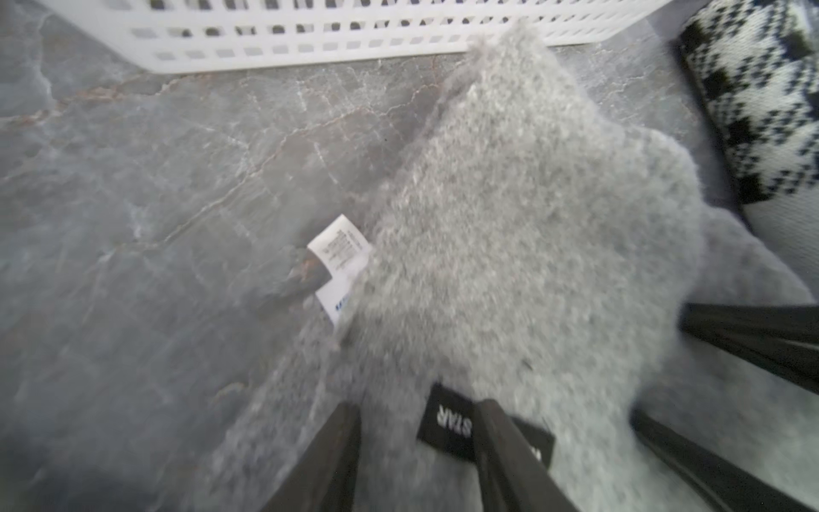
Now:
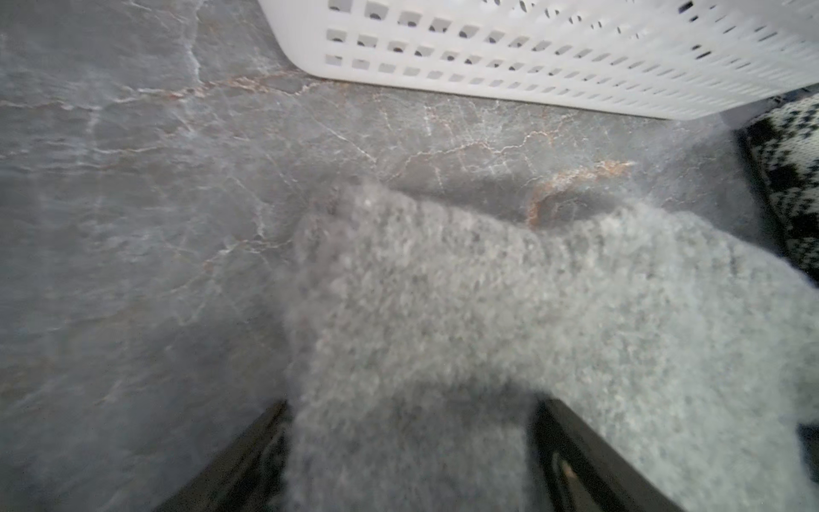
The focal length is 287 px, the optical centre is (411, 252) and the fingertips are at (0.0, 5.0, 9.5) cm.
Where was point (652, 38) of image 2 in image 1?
out of view
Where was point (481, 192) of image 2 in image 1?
[366, 159]
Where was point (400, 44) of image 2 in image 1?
[217, 28]
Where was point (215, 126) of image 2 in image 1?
[77, 142]
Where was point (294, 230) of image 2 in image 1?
[173, 227]
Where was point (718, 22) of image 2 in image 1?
out of view
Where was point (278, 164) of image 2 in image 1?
[146, 167]
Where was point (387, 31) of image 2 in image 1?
[194, 19]
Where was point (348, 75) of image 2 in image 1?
[196, 66]
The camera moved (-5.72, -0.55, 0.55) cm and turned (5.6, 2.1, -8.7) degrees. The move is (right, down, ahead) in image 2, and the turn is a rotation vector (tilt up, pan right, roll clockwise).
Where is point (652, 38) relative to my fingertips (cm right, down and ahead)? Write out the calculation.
Match in image 1: out of view, so can't triangulate
Depth ≈ 10.9 cm
Right of the camera ≈ 9.2 cm
Down from the camera ≈ -7.6 cm
Offset = (right, down, depth) - fingertips = (9.2, -7.6, 10.9) - (0.0, 5.0, 9.5) = (9.2, -12.6, 1.4) cm
Would closing now pinch that exact spot? no
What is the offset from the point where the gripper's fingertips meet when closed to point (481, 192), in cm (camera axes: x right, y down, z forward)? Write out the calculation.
Match in image 1: (366, 159)
Lens distortion: small
Corrected for the turn = (366, 159) rotated by (-5.6, -2.1, 8.7) degrees = (369, 182)
Disparity in x = 369 - 481 = -112 px
Pixels from centre = 369 - 411 = -42 px
Depth = (focal length × move right - pixels from centre × move ahead) / disparity = (287 × (-5.72) - (-42) × 0.55) / (-112) = (-1641.64 - (-23.1)) / (-112) = -1618.54 / (-112) = 14.5 cm
Right of the camera ≈ 3.5 cm
Down from the camera ≈ -2.8 cm
Offset = (right, down, depth) - fingertips = (3.5, -2.8, 14.5) - (0.0, 5.0, 9.5) = (3.5, -7.8, 5.0) cm
Would closing now pinch that exact spot? no
